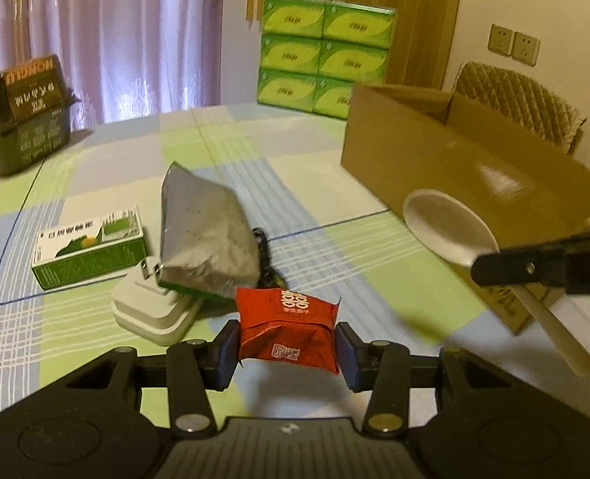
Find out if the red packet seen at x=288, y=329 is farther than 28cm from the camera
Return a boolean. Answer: False
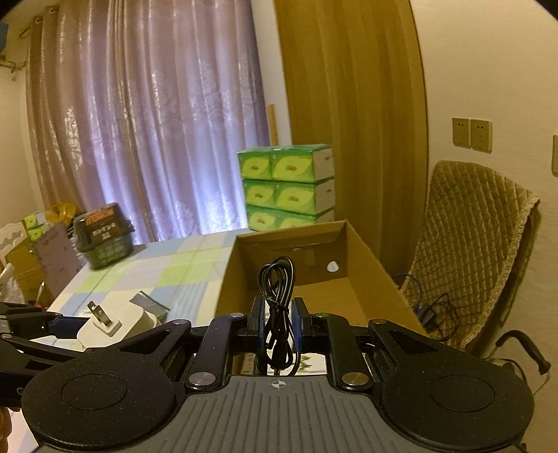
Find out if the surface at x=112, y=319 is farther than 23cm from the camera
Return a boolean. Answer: False
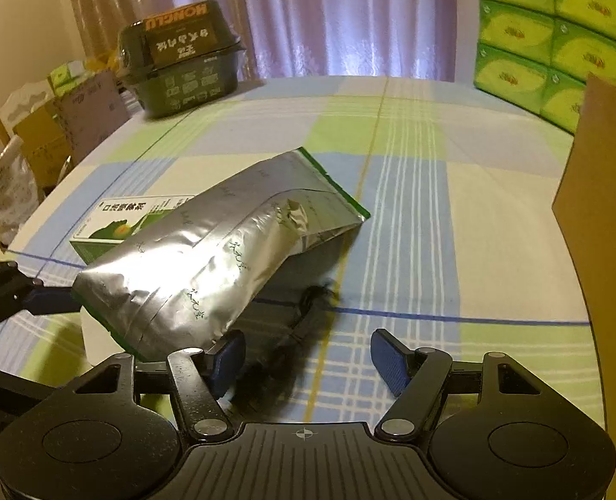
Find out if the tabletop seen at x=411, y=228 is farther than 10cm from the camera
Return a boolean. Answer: True
